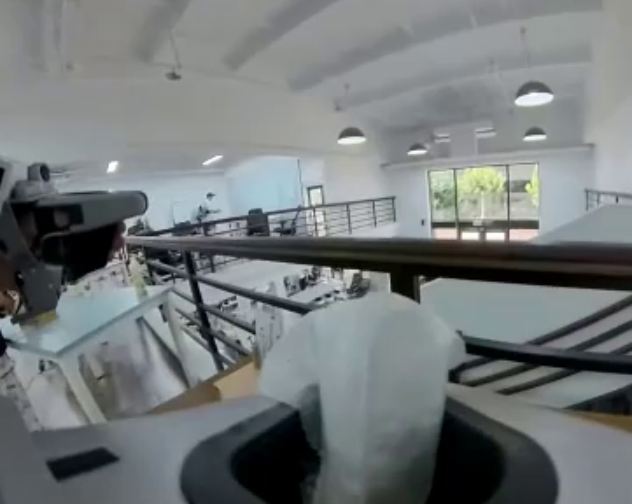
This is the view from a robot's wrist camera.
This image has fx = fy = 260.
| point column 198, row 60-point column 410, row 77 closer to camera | point column 198, row 60 |
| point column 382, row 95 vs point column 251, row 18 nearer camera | point column 251, row 18 |
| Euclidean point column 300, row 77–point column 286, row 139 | 1.26 m |
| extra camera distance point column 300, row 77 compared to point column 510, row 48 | 1.86 m |
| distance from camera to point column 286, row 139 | 5.24 m |
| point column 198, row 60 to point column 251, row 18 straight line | 1.32 m |
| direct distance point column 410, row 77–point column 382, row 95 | 0.71 m |
